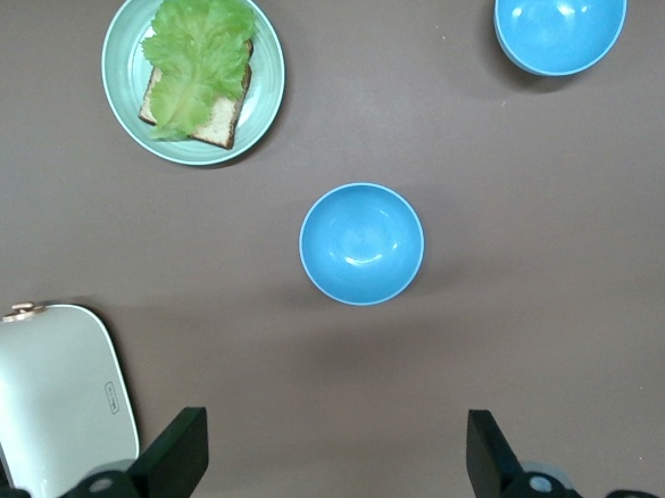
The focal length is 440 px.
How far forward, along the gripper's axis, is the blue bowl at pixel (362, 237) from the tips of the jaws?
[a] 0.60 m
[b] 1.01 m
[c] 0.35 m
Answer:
c
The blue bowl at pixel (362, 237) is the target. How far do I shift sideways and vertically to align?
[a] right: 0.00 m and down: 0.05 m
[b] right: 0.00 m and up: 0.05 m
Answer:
b
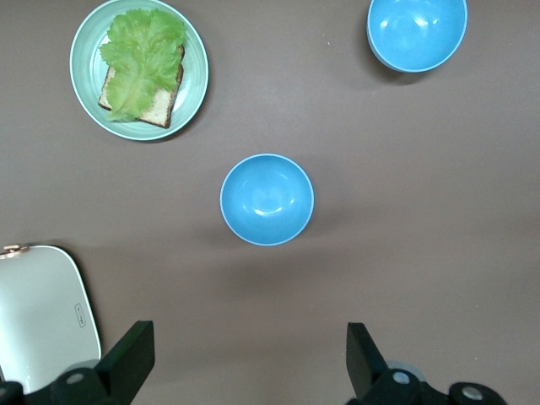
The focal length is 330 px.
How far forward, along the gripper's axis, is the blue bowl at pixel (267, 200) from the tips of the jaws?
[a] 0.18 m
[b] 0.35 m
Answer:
b
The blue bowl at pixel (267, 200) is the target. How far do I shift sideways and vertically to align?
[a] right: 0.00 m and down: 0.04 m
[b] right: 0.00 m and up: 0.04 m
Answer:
b
